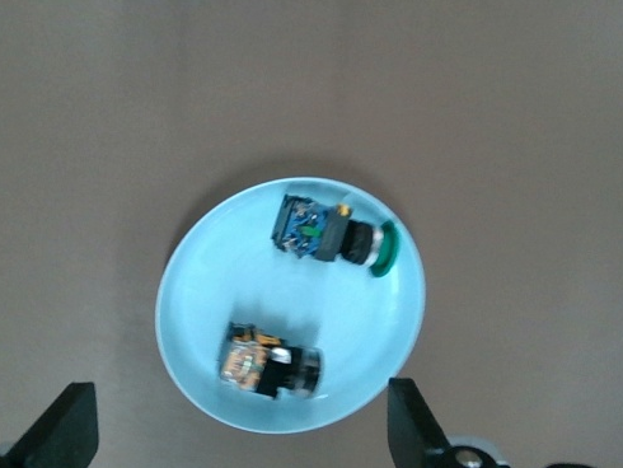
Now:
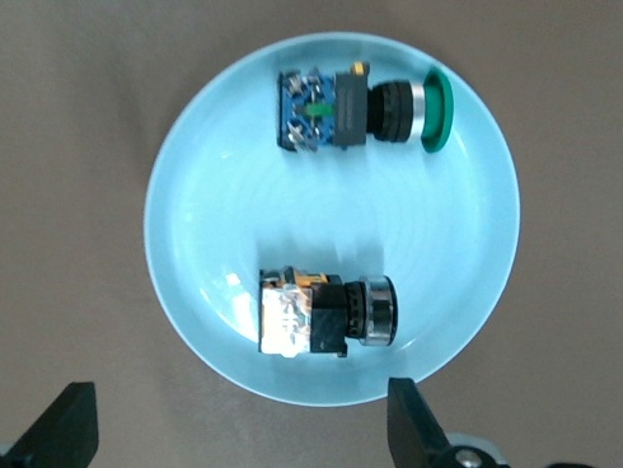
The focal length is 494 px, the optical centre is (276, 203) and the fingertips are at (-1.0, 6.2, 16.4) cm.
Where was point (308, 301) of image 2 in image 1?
[264, 357]
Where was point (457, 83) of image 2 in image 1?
[403, 234]
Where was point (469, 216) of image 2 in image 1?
[384, 320]
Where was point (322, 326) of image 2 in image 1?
[268, 376]
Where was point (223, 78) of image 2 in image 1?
[249, 190]
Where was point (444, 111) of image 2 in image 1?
[391, 253]
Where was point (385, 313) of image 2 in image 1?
[311, 375]
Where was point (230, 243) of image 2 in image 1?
[215, 297]
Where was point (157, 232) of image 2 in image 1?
[170, 277]
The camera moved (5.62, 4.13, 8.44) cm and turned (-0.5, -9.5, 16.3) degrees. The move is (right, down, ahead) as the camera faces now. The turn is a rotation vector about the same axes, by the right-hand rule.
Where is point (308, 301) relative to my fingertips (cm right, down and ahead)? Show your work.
Match in image 1: (264, 357)
Lens distortion: small
Without the rotation = (264, 357) rotated by (0.5, 9.5, -16.3) degrees = (389, 340)
Disparity in x = 389 - 308 = 81 px
Pixels from centre = 389 - 276 = 113 px
Depth = (focal length * move right - pixels from centre * move ahead) / disparity = (494 * 5.62 - 113 * 8.44) / 81 = (2776.28 - 953.72) / 81 = 1822.56 / 81 = 22.5 cm
Right of the camera = (x - centre x) * depth / focal length = (308 - 276) * 22.5 / 494 = 1.5 cm
Down from the camera = (y - centre y) * depth / focal length = (301 - 203) * 22.5 / 494 = 4.5 cm
Offset = (right, down, depth) - fingertips = (1.5, 4.5, 22.5) - (-1.0, 6.2, 16.4) = (2.5, -1.7, 6.1) cm
Is that point where the fingertips would close? no
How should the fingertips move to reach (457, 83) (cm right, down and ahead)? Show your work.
Match in image 1: (403, 234)
Lens distortion: small
Without the rotation = (403, 234) rotated by (0.5, 9.5, -16.3) degrees = (497, 180)
Disparity in y = 180 - 83 = 97 px
Pixels from centre = 180 - 203 = -23 px
Depth = (focal length * move down - pixels from centre * move ahead) / disparity = (494 * 4.13 - (-23) * 8.44) / 97 = (2040.22 - (-194.12)) / 97 = 2234.34 / 97 = 23.0 cm
Right of the camera = (x - centre x) * depth / focal length = (457 - 276) * 23.0 / 494 = 8.4 cm
Down from the camera = (y - centre y) * depth / focal length = (83 - 203) * 23.0 / 494 = -5.6 cm
Offset = (right, down, depth) - fingertips = (8.4, -5.6, 23.0) - (-1.0, 6.2, 16.4) = (9.4, -11.8, 6.6) cm
Is that point where the fingertips would close? no
